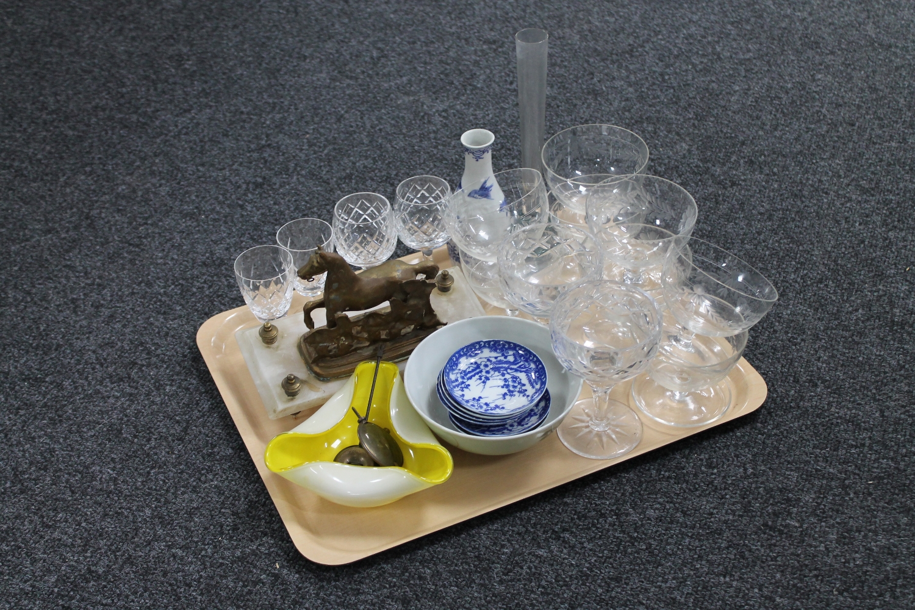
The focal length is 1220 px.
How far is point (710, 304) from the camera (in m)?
1.098
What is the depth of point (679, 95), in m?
1.664
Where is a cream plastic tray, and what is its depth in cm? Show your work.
Pixel: (430, 504)
Opposite edges: (252, 454), (755, 408)
Size in the image = √((755 − 252)² + (454 − 408)²) = 505 px
True size ≈ 44.7 cm
Distance from the camera = focal length × true size ÷ size in the image = 1220 × 44.7 ÷ 505 = 108.0 cm
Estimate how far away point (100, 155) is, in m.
1.599
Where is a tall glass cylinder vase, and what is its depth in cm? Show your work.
Pixel: (532, 93)
Opposite edges: (532, 27), (532, 168)
Size in the image = 168 − 27 = 141 px
True size ≈ 14.9 cm
Distance from the camera = focal length × true size ÷ size in the image = 1220 × 14.9 ÷ 141 = 128.9 cm
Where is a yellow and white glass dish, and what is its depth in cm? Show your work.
Pixel: (342, 434)
Opposite edges: (263, 455), (434, 437)
Size in the image = √((434 − 263)² + (455 − 437)²) = 172 px
True size ≈ 14.9 cm
Distance from the camera = focal length × true size ÷ size in the image = 1220 × 14.9 ÷ 172 = 105.7 cm
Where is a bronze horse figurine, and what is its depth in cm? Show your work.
Pixel: (357, 285)
Opposite edges: (300, 277), (437, 272)
Size in the image = √((437 − 300)² + (277 − 272)²) = 137 px
True size ≈ 12.4 cm
Distance from the camera = focal length × true size ÷ size in the image = 1220 × 12.4 ÷ 137 = 110.4 cm
